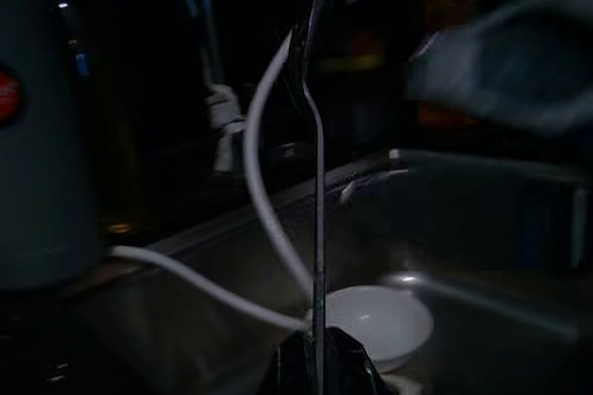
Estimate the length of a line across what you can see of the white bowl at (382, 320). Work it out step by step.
Physical size ≈ 12.0 cm
Edge pixels: (344, 288), (415, 349)
Size in pixels = √((415 - 344)² + (349 - 288)²) = 94 px
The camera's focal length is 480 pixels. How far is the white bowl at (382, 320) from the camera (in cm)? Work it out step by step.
Distance from the camera = focal length × physical size / size in pixels = 480 × 12.0 / 94 = 61.3 cm
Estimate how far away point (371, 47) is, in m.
0.643
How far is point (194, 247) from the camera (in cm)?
48.8
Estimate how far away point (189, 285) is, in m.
0.474
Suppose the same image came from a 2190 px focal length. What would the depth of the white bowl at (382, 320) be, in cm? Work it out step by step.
Distance from the camera = focal length × physical size / size in pixels = 2190 × 12.0 / 94 = 279.6 cm
